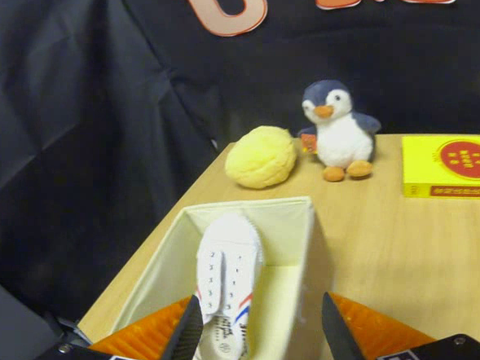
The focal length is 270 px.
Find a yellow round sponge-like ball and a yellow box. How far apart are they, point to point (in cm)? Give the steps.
Yellow round sponge-like ball: pixel (261, 157), depth ≈ 56.6 cm
Yellow box: pixel (466, 168), depth ≈ 39.2 cm
Gap in the image plane ≈ 38.8 cm
Depth gap = 56.6 - 39.2 = 17.4 cm
Distance = sqrt(gap in the image plane^2 + depth gap^2) = sqrt(38.8^2 + 17.4^2) = 42.5 cm
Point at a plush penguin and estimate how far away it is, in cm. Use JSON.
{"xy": [339, 129], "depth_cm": 51.3}
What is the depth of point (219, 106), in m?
1.01
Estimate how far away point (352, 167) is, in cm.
51.9
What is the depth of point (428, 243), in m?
0.35
